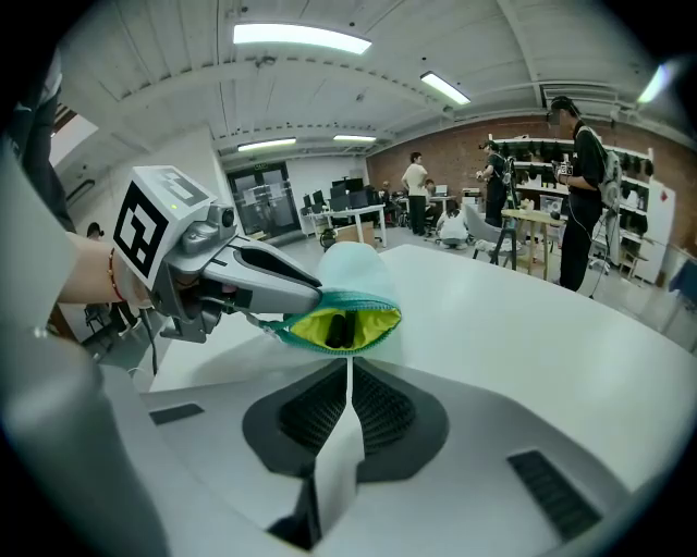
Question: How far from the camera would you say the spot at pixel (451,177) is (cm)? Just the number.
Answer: 331

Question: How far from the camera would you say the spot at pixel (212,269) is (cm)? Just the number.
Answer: 10

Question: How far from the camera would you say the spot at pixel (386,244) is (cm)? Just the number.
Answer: 294

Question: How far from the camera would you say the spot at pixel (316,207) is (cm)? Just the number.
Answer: 370

